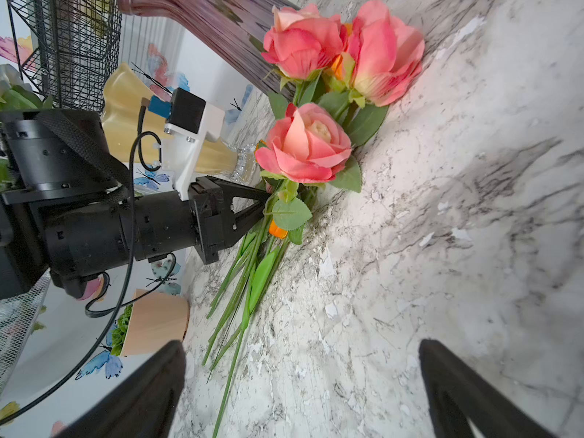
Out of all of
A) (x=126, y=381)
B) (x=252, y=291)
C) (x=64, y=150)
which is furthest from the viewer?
(x=252, y=291)

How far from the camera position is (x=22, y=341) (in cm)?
47.3

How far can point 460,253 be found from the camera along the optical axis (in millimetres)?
144

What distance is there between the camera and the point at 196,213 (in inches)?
8.93

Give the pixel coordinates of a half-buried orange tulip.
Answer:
[277,230]

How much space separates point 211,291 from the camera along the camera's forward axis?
507 mm

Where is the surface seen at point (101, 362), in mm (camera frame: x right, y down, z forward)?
(-487, 343, 637)

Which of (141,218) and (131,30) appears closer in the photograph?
(141,218)

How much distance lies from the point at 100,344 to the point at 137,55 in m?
0.67

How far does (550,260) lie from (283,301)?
227 millimetres

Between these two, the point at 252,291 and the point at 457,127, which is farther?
the point at 252,291

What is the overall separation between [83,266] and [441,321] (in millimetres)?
268

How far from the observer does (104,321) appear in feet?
2.23

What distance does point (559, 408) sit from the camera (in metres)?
0.10

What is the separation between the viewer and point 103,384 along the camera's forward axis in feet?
2.04

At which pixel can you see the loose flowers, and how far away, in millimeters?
[261,273], 307 millimeters

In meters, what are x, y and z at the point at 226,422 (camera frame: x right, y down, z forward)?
(-0.089, 0.258, 0.337)

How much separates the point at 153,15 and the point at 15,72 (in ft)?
1.28

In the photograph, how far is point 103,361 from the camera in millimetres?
641
